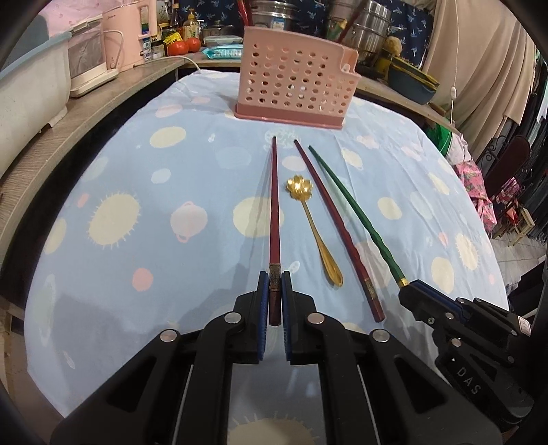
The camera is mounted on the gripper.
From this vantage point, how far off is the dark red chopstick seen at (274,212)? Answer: approximately 0.183 m
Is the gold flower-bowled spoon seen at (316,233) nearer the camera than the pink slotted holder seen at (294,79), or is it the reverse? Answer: the gold flower-bowled spoon
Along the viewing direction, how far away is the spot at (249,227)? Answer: approximately 0.185 m
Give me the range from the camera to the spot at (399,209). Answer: approximately 0.230 m
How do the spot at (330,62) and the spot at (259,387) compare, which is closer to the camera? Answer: the spot at (259,387)
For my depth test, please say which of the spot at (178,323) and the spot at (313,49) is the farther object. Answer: the spot at (313,49)
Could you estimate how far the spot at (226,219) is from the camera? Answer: approximately 0.186 m
